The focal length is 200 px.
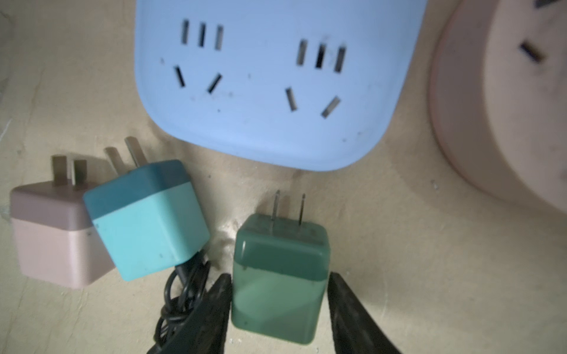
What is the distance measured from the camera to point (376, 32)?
6.3cm

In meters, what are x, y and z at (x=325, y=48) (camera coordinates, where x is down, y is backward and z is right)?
(-0.039, -0.065, 0.015)

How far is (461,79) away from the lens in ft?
0.226

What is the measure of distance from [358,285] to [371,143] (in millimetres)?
76

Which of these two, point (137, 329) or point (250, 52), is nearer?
point (250, 52)

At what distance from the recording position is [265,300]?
0.242 feet

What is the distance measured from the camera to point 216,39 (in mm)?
69

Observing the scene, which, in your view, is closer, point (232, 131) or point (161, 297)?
point (232, 131)

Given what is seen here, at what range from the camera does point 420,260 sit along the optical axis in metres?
0.100

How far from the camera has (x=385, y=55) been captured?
6.3 cm

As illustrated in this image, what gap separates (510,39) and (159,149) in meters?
0.147

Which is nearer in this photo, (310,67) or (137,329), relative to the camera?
(310,67)

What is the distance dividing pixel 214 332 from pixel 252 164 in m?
0.068

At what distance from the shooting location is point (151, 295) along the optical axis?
126mm

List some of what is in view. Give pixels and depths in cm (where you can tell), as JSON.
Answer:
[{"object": "green plug", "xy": [278, 269]}, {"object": "blue strip", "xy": [276, 91], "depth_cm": 6.9}]

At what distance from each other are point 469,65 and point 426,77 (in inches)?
0.90

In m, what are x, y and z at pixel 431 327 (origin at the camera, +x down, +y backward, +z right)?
(0.075, -0.104, 0.079)

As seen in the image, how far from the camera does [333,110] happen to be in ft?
0.221
